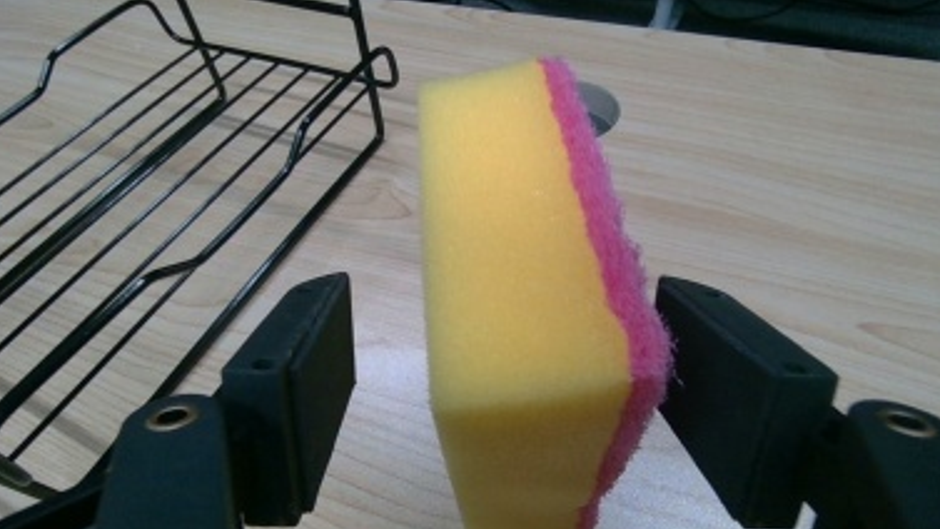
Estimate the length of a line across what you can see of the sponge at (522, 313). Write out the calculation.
True span ≈ 2.9 cm
Opposite edges: (426, 325), (644, 298)
Span in pixels = √((644 − 426)² + (325 − 298)²) = 220 px
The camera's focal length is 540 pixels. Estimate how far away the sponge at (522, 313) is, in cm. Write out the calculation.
Depth = focal length × true span / span in pixels = 540 × 2.9 / 220 = 7.1 cm
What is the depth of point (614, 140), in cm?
25.4
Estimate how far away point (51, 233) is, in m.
0.254
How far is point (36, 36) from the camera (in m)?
0.375
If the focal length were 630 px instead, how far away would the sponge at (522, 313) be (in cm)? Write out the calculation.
Depth = focal length × true span / span in pixels = 630 × 2.9 / 220 = 8.3 cm
